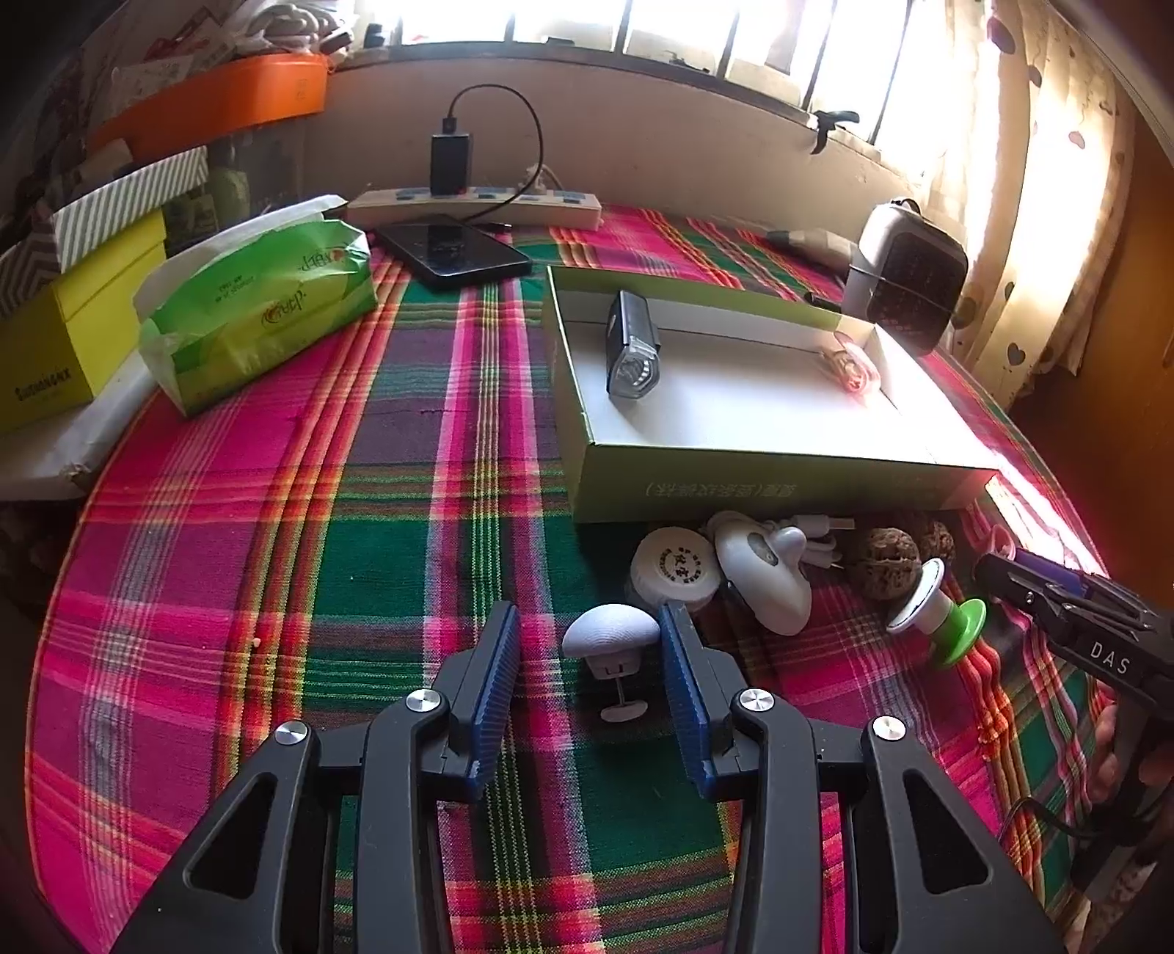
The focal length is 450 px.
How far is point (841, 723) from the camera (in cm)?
11.9
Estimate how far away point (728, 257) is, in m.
0.41
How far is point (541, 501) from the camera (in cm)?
16.0
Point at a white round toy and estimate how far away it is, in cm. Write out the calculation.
Location: (609, 634)
Opposite edges: (563, 653), (639, 666)
Span in pixels = √((639 − 563)² + (666 − 653)²) = 77 px
Actual span ≈ 2.0 cm
Distance from the camera = focal length × actual span ÷ span in pixels = 450 × 2.0 ÷ 77 = 11.7 cm
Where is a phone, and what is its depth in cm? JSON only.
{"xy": [446, 253], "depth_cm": 28.0}
